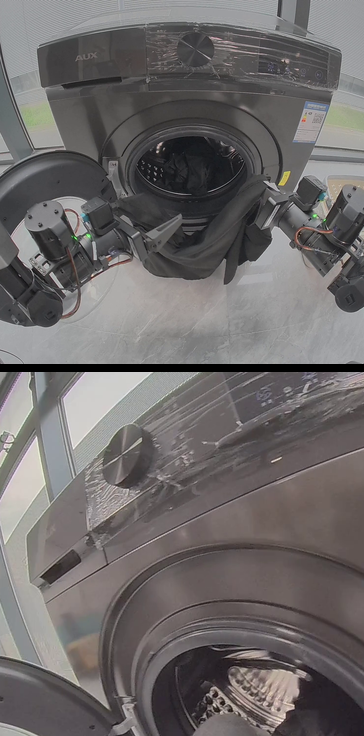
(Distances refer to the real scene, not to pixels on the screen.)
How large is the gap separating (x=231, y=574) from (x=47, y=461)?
4.943ft

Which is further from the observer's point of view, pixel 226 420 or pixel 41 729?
pixel 41 729

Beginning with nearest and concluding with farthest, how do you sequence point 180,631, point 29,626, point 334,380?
point 334,380 → point 180,631 → point 29,626

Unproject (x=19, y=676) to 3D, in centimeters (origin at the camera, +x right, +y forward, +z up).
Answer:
(-22.1, 29.0, -15.0)

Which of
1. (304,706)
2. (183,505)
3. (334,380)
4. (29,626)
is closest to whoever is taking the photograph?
(334,380)

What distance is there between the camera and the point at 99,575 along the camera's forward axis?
0.983ft

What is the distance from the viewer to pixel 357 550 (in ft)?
0.471

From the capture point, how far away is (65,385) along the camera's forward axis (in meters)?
1.418

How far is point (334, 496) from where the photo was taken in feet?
0.486

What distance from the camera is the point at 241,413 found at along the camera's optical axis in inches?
6.82

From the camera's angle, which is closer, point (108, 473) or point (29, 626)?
point (108, 473)

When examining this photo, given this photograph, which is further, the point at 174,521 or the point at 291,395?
the point at 174,521

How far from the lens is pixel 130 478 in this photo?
234 millimetres

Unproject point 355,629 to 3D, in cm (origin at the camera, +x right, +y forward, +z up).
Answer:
(12.8, 15.4, -5.4)

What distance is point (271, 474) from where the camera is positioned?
170 millimetres

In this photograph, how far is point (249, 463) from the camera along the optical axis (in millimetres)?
177

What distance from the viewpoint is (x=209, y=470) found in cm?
19.3

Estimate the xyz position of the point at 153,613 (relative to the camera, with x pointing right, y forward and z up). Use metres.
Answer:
(-0.031, 0.269, -0.062)

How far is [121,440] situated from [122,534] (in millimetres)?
90

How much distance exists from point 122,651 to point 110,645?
2.1cm

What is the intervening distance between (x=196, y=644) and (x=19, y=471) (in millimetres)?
2290

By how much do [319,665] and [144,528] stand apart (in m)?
0.195

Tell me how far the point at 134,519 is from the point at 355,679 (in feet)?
0.787
